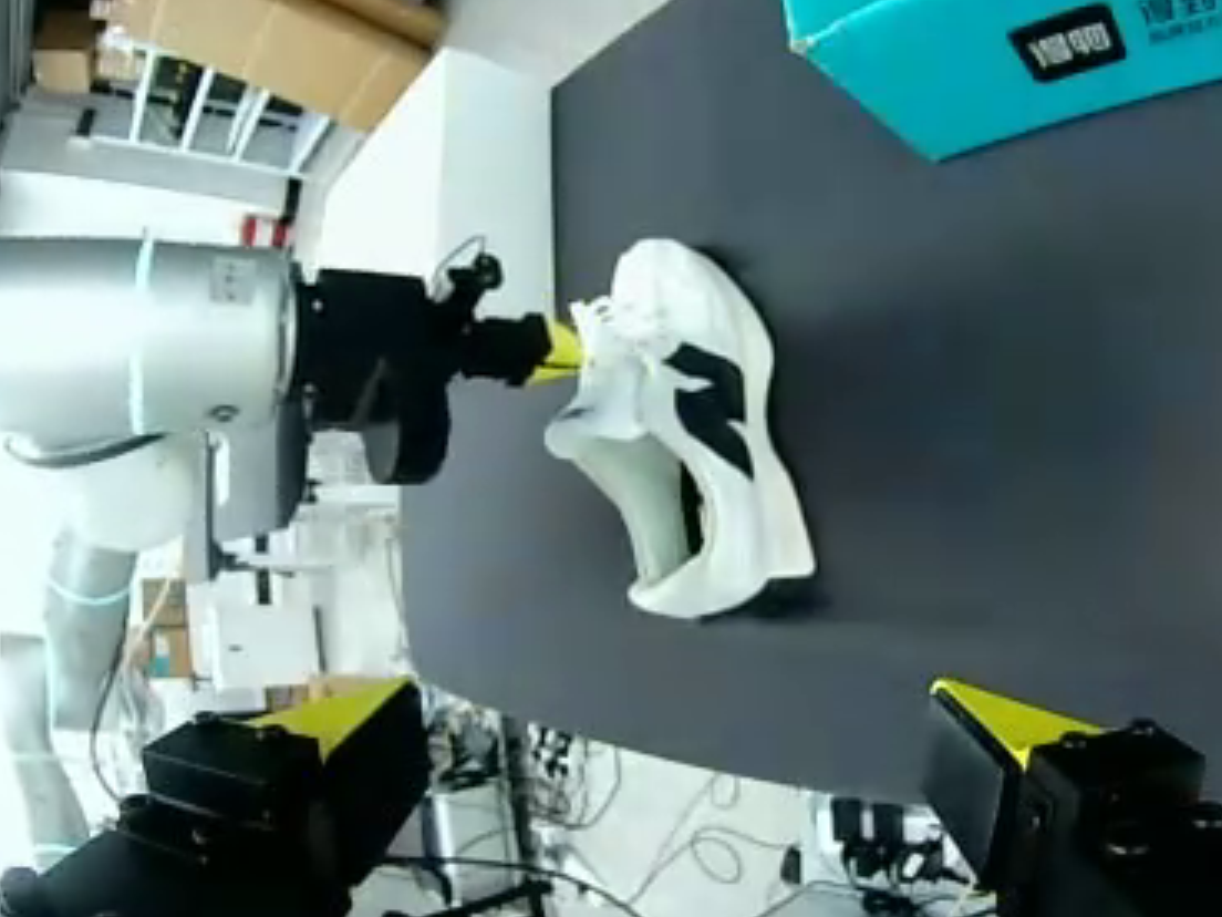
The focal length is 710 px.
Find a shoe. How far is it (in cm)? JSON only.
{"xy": [669, 407], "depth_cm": 44.1}
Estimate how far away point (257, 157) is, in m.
4.412
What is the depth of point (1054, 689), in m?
0.344
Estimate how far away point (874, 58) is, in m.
0.307
